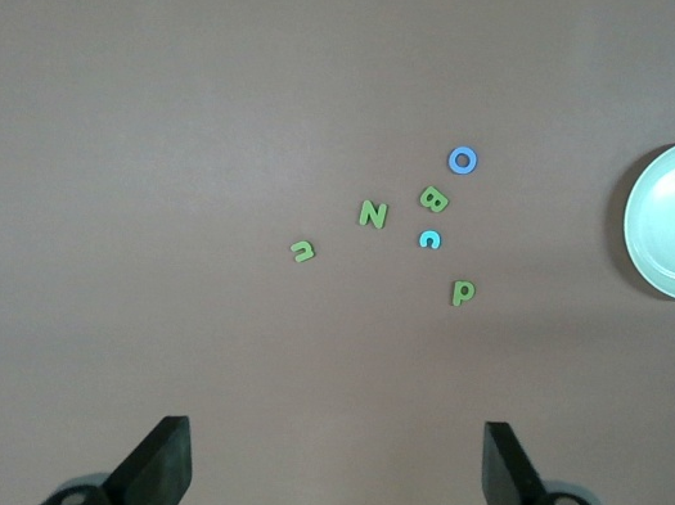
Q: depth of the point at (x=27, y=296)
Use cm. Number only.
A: 68.7
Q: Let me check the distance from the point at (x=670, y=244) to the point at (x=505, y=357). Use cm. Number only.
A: 24.9
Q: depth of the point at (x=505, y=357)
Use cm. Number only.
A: 63.4
